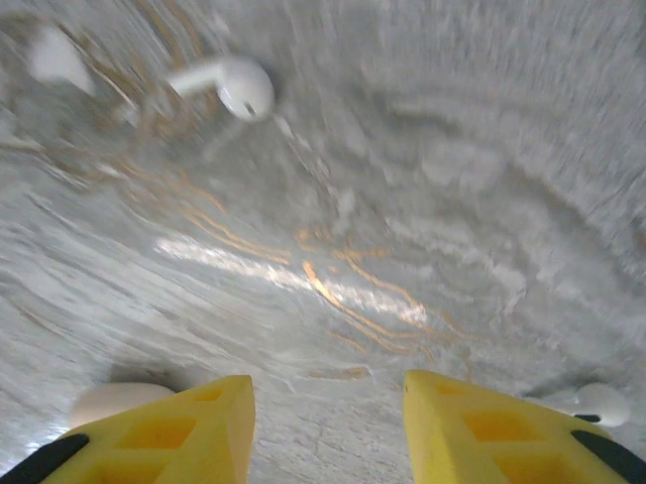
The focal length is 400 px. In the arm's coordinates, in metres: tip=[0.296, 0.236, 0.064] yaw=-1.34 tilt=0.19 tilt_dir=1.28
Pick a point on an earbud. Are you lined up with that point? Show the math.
Earbud: pixel (237, 89)
Going straight down, the gripper lands at: (352, 288)
Error right in the picture ~ -0.035 m
Error up in the picture ~ 0.068 m
Picture right, in the arm's axes = (cos(yaw), sin(yaw)) = (cos(-1.34), sin(-1.34)) = (0.229, -0.973)
Picture up, in the arm's axes = (-sin(yaw), cos(yaw)) = (0.973, 0.229)
Move = error right * picture right + error up * picture up = -0.035 * (0.229, -0.973) + 0.068 * (0.973, 0.229) = (0.058, 0.050) m
Target = tip + move = (0.296, 0.236) + (0.058, 0.050) = (0.354, 0.286) m
Distance to move = sqrt(0.058**2 + 0.050**2) = 0.077 m
Lined up (within 0.02 m)? 0.077 >= 0.02, so no
